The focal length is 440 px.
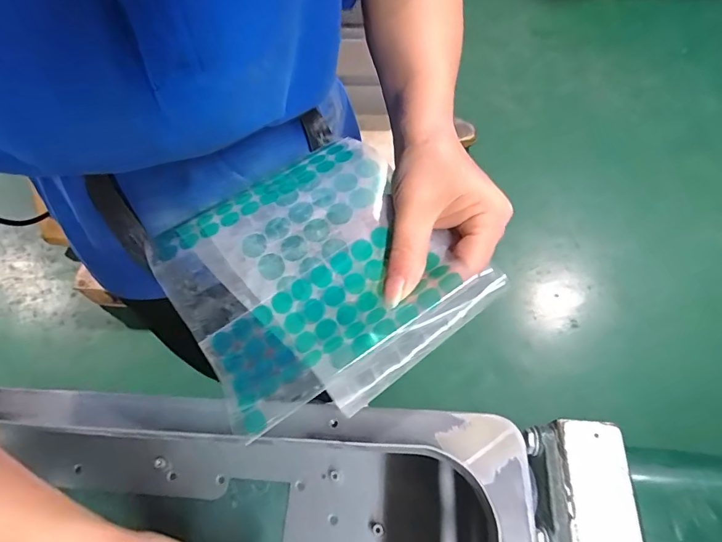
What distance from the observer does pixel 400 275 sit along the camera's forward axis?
22.1cm

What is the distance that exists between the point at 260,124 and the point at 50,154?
12.3 cm

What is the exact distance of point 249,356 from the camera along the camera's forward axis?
0.788ft

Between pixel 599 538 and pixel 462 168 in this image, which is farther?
pixel 599 538

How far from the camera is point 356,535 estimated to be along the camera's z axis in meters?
0.321

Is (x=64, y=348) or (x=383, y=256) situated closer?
(x=383, y=256)

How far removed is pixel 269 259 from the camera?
0.789 ft

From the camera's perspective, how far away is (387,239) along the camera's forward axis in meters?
0.239

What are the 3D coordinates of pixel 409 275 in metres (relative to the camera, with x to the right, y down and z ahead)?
(0.024, 0.002, 0.222)

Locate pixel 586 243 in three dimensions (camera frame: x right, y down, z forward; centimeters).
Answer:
(94.8, -11.5, 184.6)

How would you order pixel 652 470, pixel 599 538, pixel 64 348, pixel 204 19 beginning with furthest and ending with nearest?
pixel 64 348 → pixel 652 470 → pixel 599 538 → pixel 204 19

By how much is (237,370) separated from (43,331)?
131.0 centimetres

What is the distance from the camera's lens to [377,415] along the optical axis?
25.4cm

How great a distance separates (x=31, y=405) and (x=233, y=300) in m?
0.162

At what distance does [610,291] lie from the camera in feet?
5.918

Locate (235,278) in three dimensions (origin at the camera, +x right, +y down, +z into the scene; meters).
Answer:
(-0.068, 0.004, 0.240)

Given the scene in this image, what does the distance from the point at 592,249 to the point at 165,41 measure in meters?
1.949

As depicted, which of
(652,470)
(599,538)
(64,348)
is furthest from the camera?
(64,348)

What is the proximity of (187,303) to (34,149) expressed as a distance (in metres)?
0.119

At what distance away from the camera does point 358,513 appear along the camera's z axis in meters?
0.327

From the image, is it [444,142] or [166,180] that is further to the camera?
[166,180]

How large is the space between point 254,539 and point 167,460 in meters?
0.093

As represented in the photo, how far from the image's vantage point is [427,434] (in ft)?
0.823
